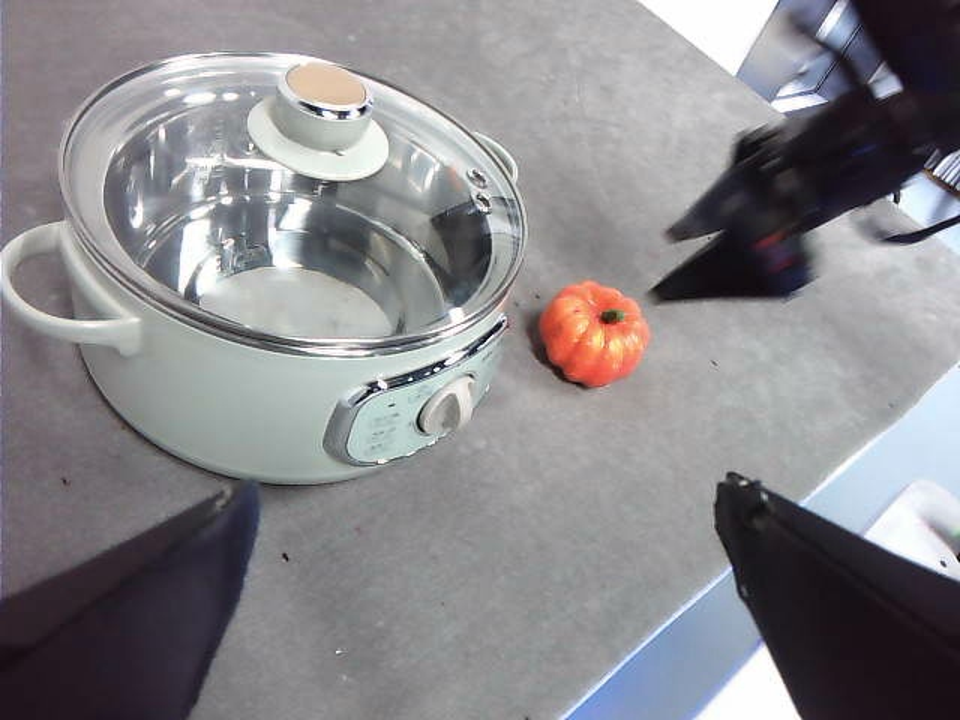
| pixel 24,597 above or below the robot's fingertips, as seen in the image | below |
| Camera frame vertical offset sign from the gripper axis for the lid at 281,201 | up |
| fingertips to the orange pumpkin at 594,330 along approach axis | 366 millimeters |
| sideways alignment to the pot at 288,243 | left by 142 millimeters |
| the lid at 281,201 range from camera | 452 millimeters |
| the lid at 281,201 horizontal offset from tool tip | left by 139 millimeters |
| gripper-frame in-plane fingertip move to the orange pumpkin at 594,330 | right by 77 millimeters, down by 84 millimeters |
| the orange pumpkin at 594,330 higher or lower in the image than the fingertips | higher |
